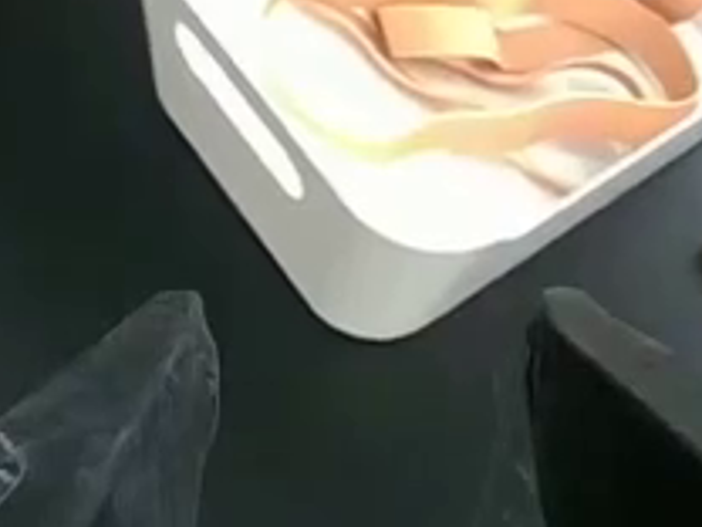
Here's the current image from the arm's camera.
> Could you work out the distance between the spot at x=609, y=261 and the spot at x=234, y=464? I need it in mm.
134 millimetres.
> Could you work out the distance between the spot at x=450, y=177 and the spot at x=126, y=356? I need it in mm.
263 millimetres.
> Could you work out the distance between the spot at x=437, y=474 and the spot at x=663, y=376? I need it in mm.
231 millimetres.
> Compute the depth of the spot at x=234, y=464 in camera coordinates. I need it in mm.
303 millimetres.
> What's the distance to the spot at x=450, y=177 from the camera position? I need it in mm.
343 millimetres.
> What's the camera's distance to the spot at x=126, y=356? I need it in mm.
87 millimetres.
